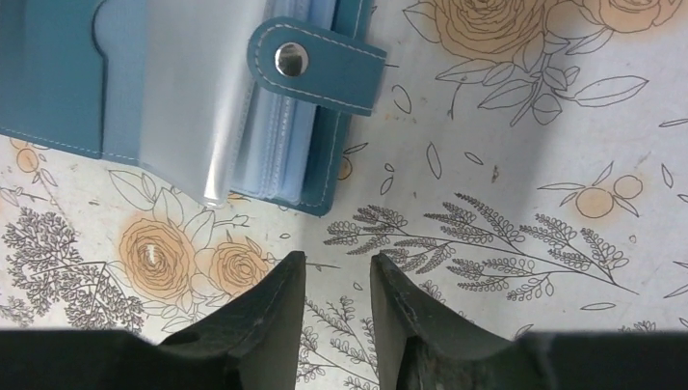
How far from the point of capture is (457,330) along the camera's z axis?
3.07 inches

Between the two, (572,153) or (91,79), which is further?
(91,79)

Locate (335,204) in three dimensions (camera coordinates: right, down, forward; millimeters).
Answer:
(-3, 4, 162)

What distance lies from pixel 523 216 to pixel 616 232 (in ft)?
0.100

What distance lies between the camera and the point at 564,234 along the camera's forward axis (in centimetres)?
14.6

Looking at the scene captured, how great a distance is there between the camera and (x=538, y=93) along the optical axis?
5.45 inches

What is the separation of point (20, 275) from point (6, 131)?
0.078m

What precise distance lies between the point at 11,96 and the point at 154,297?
10.6cm

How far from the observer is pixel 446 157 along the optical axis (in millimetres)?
149

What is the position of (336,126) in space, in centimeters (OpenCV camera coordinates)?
(-0.3, -2.4, 15.0)

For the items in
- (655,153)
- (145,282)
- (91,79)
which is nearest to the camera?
(655,153)

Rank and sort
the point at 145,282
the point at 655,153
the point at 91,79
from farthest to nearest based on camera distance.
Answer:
the point at 145,282 > the point at 91,79 > the point at 655,153

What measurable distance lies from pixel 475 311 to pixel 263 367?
11.0cm

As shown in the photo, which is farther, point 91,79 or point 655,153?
point 91,79

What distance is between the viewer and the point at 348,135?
0.156m

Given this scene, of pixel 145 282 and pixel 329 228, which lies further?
pixel 145 282

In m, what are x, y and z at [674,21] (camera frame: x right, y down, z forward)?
(0.099, -0.051, 0.126)

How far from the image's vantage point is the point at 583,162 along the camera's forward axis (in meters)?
0.140

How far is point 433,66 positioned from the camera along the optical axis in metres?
0.144

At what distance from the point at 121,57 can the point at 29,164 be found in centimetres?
7.7

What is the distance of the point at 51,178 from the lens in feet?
0.628

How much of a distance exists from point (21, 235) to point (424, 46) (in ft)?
0.688

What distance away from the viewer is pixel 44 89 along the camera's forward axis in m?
0.172
